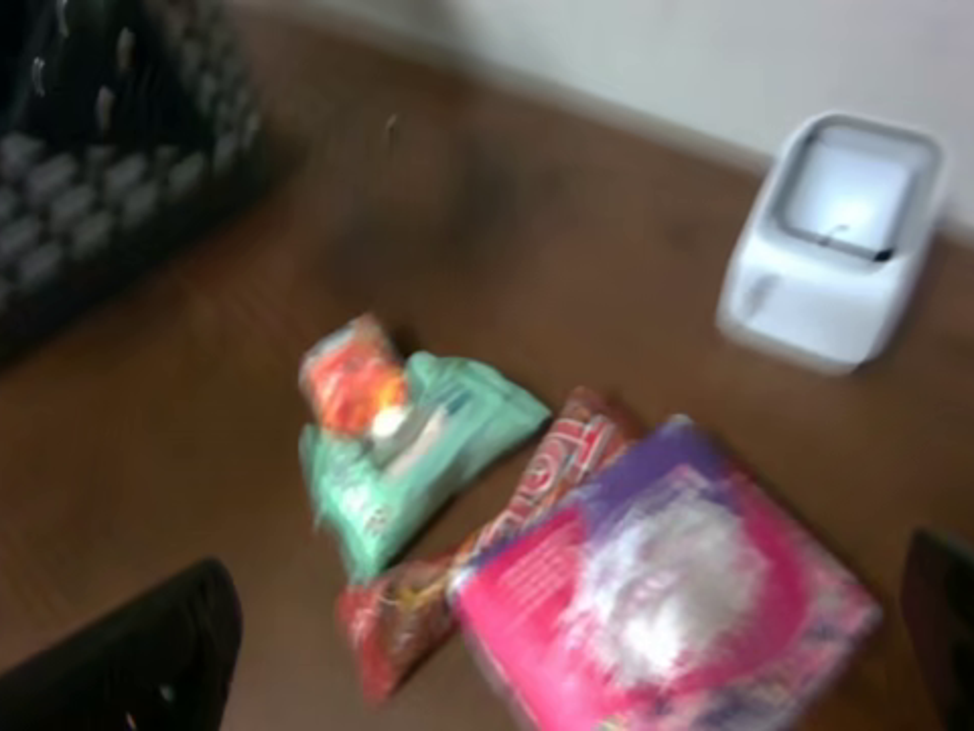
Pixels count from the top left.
Prompt: If the camera image were mistakenly flipped horizontally, would the red snack packet located at (392, 610) appear to the right or left of the gripper?
A) right
B) left
Response: A

Prompt: If you slide a card upward over the picture from the bottom, which of the red snack packet located at (392, 610) or the mint-green packet located at (380, 490) disappears sooner?
A) the red snack packet
B) the mint-green packet
Response: A

Prompt: In an image editor, if I drag the mint-green packet located at (380, 490) horizontally until it overlaps the gripper, which direction, right or left, do I drag?
A) left
B) right
Response: B

